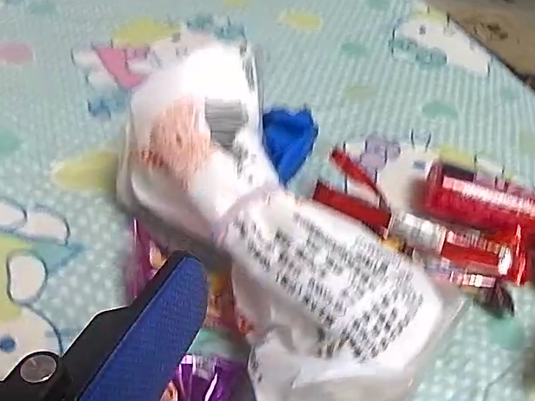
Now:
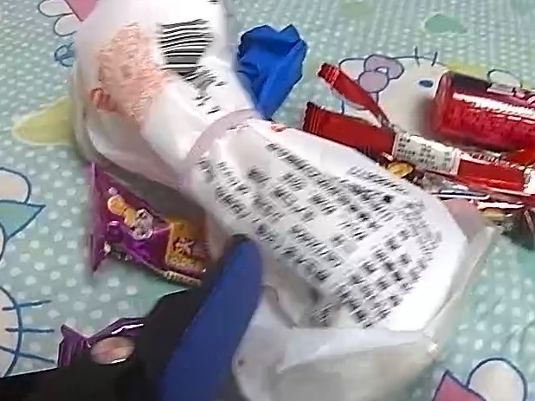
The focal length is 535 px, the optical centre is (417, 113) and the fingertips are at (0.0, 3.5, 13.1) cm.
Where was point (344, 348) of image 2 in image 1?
[341, 375]
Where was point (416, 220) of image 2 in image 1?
[405, 284]
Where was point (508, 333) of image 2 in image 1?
[475, 387]
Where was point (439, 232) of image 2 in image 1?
[421, 295]
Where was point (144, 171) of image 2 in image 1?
[181, 224]
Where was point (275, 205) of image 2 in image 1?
[297, 263]
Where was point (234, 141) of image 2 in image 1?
[265, 208]
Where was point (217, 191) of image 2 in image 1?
[250, 247]
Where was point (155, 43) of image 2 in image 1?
[203, 118]
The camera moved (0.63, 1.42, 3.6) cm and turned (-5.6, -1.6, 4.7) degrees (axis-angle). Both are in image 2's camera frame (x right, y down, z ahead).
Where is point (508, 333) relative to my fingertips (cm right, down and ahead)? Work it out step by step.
Same point in image 1: (475, 387)
Lens distortion: too large to triangulate
Depth ~ 17.0 cm
Right of the camera ~ 3.1 cm
Down from the camera ~ 7.5 cm
From the fingertips = (right, down, depth) - fingertips = (3.1, 7.5, 17.0) - (0.0, 3.5, 13.1) = (3.1, 4.0, 3.9) cm
Would the fingertips close on that exact spot? no
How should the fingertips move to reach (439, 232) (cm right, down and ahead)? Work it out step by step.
Same point in image 1: (421, 295)
Lens distortion: small
Without the rotation = (421, 295) rotated by (5.6, 1.6, -4.7) degrees = (448, 237)
Parallax in x = 448 - 439 = 9 px, too small to triangulate
Depth ~ 13.0 cm
Right of the camera = (x - centre x) * depth / focal length = (439 - 417) * 13.0 / 535 = 0.5 cm
Down from the camera = (y - centre y) * depth / focal length = (232 - 113) * 13.0 / 535 = 2.9 cm
From the fingertips = (right, down, depth) - fingertips = (0.5, 2.9, 13.0) - (0.0, 3.5, 13.1) = (0.5, -0.6, -0.1) cm
Would the fingertips close on that exact spot? yes
